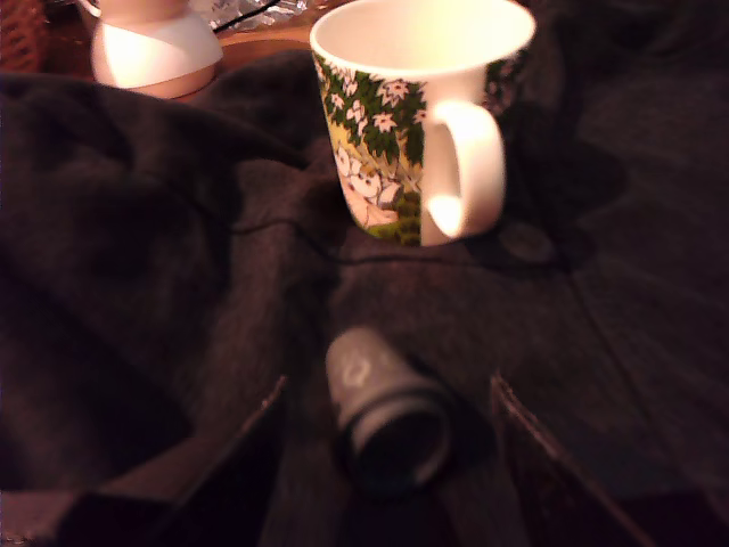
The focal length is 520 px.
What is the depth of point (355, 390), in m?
0.135
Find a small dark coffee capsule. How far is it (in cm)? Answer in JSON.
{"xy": [393, 424], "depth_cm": 12.9}
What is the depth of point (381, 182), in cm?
19.8
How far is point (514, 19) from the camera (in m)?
0.191
